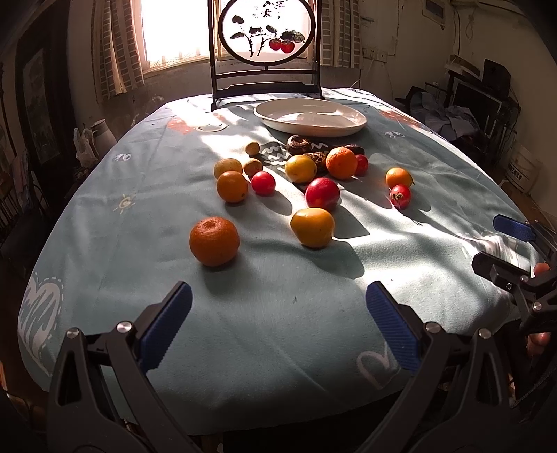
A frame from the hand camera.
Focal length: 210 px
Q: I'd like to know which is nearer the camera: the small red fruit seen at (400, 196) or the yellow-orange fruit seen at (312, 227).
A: the yellow-orange fruit
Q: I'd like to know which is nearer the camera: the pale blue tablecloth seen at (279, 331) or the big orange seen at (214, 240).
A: the pale blue tablecloth
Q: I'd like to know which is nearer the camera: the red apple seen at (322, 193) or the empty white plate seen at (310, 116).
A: the red apple
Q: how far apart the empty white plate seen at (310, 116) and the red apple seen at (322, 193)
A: 35.7 cm
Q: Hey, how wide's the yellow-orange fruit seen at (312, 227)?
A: 4.1 cm
